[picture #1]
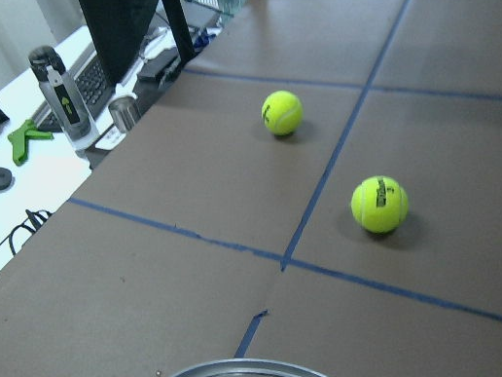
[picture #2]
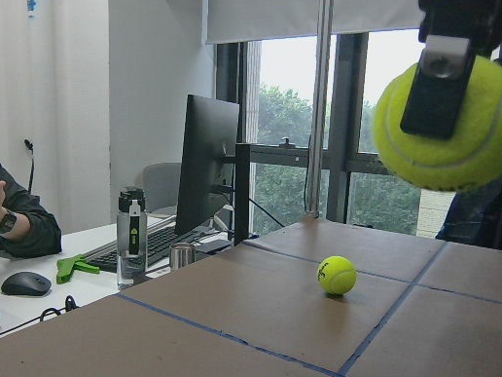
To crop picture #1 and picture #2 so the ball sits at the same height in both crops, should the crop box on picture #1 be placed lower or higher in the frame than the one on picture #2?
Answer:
higher
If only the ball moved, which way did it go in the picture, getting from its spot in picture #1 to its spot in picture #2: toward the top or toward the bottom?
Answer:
toward the bottom
